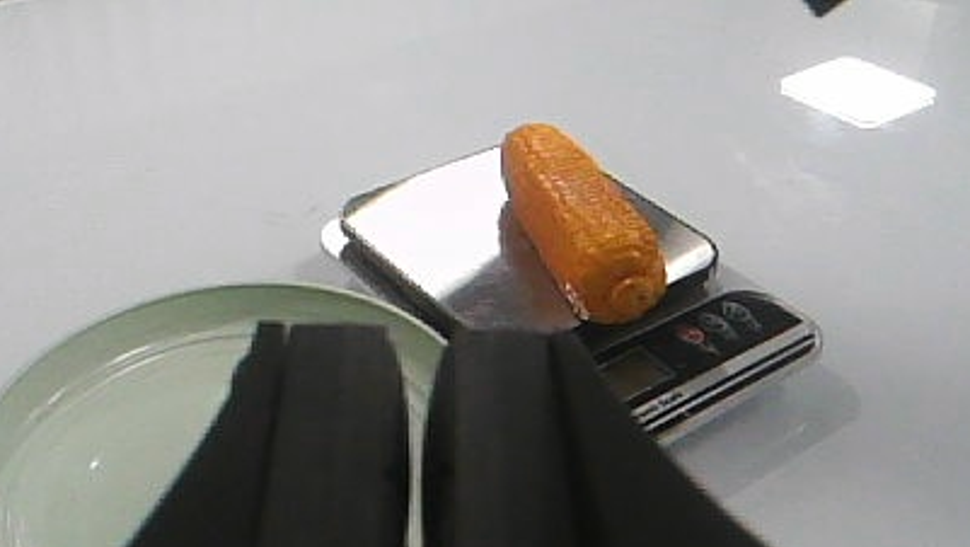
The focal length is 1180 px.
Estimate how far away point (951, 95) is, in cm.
76.3
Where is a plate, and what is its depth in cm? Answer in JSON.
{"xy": [95, 427], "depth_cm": 47.8}
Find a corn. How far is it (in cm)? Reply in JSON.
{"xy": [601, 252], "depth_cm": 47.6}
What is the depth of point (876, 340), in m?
0.545
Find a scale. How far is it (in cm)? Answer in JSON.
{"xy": [434, 238], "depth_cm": 54.9}
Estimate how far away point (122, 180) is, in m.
0.669
